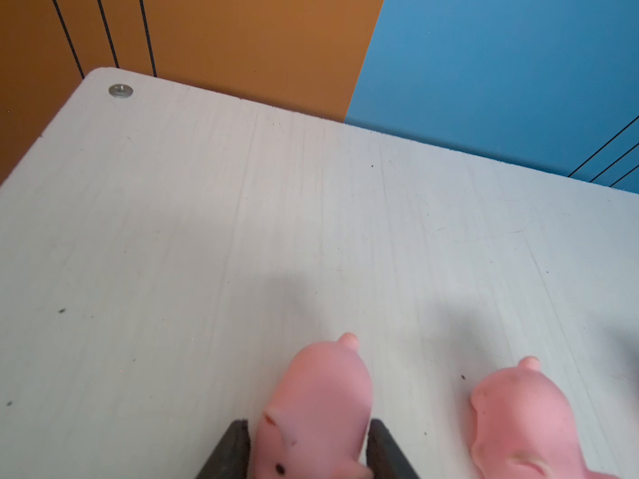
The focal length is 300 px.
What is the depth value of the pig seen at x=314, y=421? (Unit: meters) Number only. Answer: 0.078
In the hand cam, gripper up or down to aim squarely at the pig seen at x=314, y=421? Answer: up
